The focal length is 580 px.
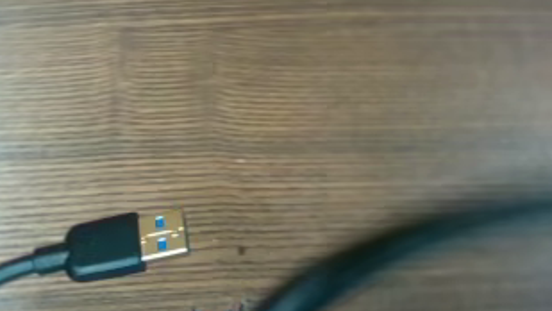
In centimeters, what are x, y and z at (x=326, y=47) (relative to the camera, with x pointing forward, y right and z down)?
(23.9, 2.0, -4.4)

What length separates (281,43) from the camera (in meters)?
0.235

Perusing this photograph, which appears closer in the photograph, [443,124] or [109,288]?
[109,288]

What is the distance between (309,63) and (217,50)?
0.125 feet

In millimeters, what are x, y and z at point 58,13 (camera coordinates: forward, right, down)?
(216, -85, -55)

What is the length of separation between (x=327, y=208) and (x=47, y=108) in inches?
4.63

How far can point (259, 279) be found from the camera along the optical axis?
232mm

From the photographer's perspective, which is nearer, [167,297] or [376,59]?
[167,297]

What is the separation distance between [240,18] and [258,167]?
60 millimetres

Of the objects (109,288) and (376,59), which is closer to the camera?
(109,288)

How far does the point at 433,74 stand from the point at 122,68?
12.8cm

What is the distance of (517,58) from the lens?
0.846ft

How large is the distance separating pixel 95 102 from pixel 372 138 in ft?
0.369

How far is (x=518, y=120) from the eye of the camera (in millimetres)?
258

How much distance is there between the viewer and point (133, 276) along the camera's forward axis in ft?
0.724

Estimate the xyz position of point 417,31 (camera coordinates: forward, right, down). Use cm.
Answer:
(24.8, 5.8, -5.2)

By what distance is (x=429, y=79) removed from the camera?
24.9 cm

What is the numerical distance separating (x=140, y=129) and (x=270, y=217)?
0.062 m

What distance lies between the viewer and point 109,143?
8.65 inches

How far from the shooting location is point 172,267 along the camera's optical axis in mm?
224

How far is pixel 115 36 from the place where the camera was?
221 mm
